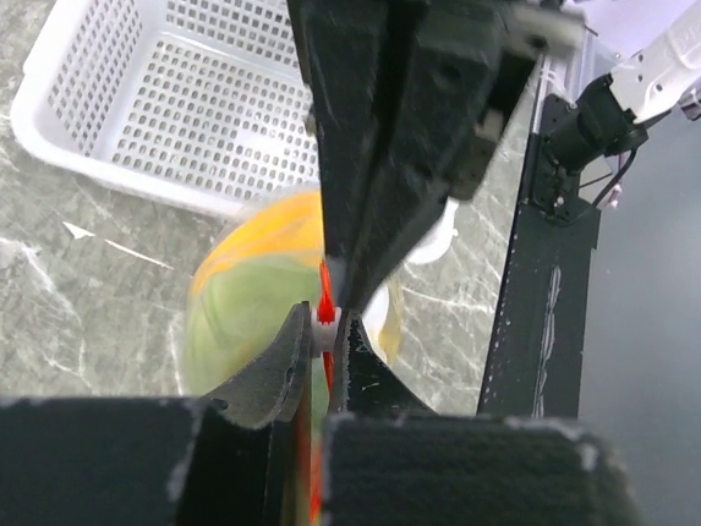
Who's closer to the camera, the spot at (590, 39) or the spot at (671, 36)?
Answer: the spot at (671, 36)
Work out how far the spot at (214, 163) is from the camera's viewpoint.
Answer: 47 centimeters
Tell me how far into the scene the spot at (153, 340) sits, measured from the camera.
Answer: 41 centimeters
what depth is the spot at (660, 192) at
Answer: 71 centimeters
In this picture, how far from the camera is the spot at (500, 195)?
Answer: 60 centimeters
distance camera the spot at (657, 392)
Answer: 58 centimeters
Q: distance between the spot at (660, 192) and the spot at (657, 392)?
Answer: 31 centimeters
